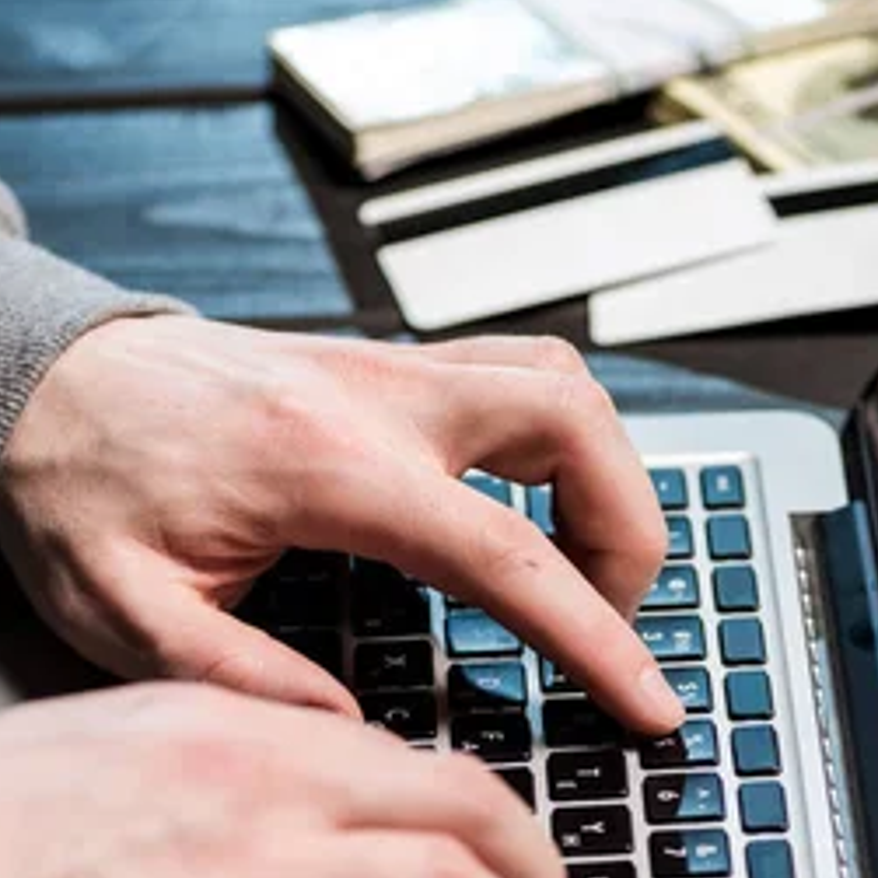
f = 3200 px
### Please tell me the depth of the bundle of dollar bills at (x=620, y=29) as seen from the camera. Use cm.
about 77.4 cm

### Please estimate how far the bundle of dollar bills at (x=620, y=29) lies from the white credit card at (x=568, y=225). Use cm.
about 6.4 cm

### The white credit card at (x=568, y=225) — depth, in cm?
about 74.0 cm

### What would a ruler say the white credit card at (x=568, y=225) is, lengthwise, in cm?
about 8.9 cm

